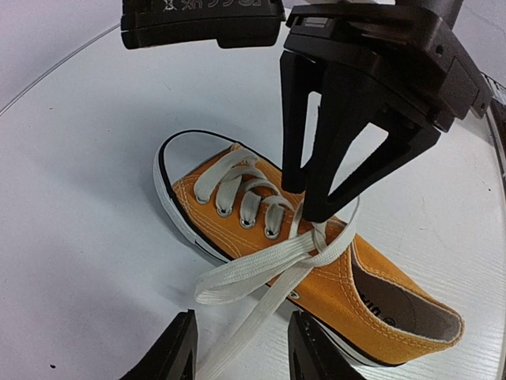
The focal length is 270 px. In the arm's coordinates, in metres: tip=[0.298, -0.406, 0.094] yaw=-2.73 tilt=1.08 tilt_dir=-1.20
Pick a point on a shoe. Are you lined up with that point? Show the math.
Shoe: pixel (220, 191)
Where the gripper would land if lowered vertically: (238, 336)
Gap right in the picture ≈ -0.015 m
Gap up in the picture ≈ 0.082 m
Picture right, in the arm's axes = (cos(yaw), sin(yaw)) = (cos(-2.73), sin(-2.73)) = (-0.916, -0.400)
Picture up, in the arm's axes = (-sin(yaw), cos(yaw)) = (0.400, -0.916)
Move = gap right × picture right + gap up × picture up = -0.015 × (-0.916, -0.400) + 0.082 × (0.400, -0.916) = (0.047, -0.069) m
New position = tip + move = (0.298, -0.406) + (0.047, -0.069) = (0.345, -0.475) m
Distance to move = √(0.047² + (-0.069)²) = 0.083 m
Lined up (within 0.02 m)? 0.083 ≥ 0.02, so no
